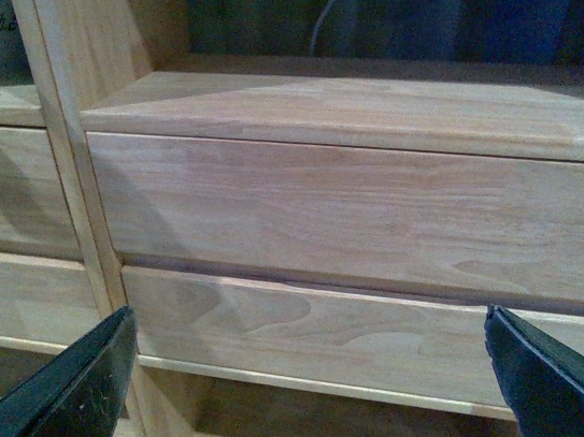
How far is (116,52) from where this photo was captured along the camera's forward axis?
1.394 ft

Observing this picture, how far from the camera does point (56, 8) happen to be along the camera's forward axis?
32.8 cm

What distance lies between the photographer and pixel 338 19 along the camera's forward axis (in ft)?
2.215

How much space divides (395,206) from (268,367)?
10.34 inches

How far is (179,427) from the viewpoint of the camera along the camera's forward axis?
766 mm

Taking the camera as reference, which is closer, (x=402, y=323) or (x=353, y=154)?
(x=353, y=154)

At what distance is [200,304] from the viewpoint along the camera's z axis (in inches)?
18.61

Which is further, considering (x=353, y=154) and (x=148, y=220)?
(x=148, y=220)

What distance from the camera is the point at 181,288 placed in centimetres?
46.4

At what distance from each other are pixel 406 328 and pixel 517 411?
0.368 metres

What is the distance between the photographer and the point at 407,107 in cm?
38.8

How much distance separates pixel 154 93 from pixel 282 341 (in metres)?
0.301

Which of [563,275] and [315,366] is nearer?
[563,275]

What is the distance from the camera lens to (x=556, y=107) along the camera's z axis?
1.308 ft

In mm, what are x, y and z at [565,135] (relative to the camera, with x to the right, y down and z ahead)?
(205, -62, 329)

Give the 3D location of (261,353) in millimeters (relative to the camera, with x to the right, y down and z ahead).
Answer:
(-36, 160, 499)

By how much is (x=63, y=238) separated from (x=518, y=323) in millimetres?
469

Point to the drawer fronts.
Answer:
(359,210)
